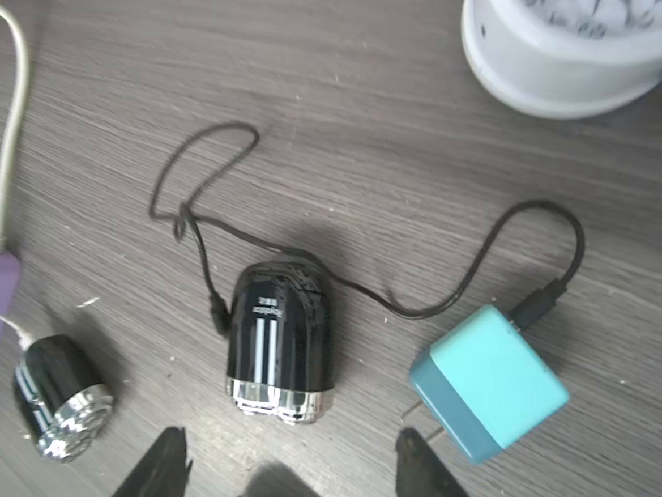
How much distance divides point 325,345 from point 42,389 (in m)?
0.195

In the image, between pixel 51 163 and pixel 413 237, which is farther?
pixel 51 163

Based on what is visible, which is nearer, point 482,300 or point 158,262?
point 482,300

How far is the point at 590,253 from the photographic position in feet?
0.556

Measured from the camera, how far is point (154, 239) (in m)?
0.249

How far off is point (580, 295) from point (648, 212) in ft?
0.132

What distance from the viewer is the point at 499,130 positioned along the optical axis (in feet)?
0.594

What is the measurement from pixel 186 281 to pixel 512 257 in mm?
186

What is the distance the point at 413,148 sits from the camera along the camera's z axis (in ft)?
0.636

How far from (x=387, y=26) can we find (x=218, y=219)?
14.1 cm

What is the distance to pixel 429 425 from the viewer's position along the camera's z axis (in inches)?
7.49

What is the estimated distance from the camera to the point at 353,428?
7.97 inches

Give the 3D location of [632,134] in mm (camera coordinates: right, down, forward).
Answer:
(124, -45, 165)

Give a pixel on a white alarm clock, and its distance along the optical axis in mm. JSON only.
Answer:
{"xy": [602, 4], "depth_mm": 127}

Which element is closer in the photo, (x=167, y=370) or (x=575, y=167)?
(x=575, y=167)

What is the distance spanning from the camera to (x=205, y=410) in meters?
0.233

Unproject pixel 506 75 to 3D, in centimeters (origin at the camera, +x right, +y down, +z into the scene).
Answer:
(7.1, -6.6, 15.9)

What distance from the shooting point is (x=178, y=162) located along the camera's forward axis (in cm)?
24.4
